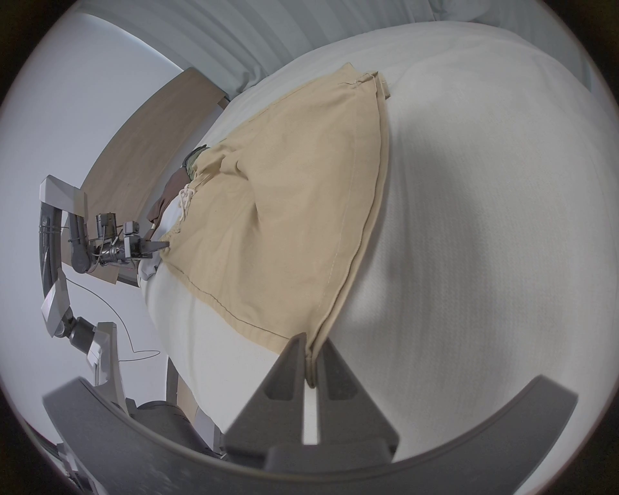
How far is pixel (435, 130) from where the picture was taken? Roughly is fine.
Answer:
~10 cm
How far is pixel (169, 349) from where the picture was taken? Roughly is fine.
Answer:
~22 cm
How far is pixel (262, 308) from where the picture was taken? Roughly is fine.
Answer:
~13 cm
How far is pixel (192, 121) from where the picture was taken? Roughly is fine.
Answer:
~81 cm
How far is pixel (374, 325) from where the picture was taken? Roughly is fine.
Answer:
~9 cm
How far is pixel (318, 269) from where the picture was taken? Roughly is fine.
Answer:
~11 cm
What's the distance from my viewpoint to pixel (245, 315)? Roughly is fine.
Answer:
~13 cm
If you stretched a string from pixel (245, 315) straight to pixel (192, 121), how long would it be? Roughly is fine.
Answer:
~134 cm
